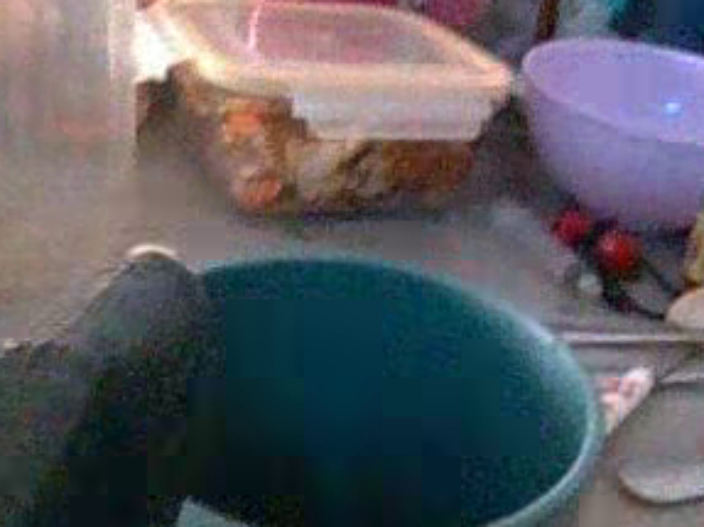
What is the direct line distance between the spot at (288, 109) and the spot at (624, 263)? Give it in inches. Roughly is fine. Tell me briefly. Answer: The Euclidean distance from the spot at (288, 109) to the spot at (624, 263) measures 6 inches.
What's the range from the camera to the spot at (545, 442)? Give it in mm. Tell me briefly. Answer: The estimated depth of the spot at (545, 442) from the camera is 175 millimeters.
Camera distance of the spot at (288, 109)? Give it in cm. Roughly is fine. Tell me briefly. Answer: Seen from the camera, the spot at (288, 109) lies at a depth of 38 centimeters.
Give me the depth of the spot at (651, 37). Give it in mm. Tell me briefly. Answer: Relative to the camera, the spot at (651, 37) sits at a depth of 538 millimeters.
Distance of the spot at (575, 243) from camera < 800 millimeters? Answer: yes
